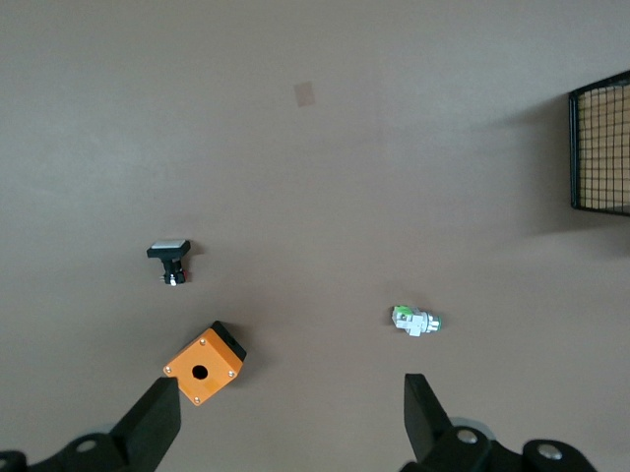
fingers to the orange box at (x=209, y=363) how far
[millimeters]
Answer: 385 mm.
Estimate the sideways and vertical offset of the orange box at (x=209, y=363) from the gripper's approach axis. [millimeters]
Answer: Left by 136 mm, down by 133 mm.
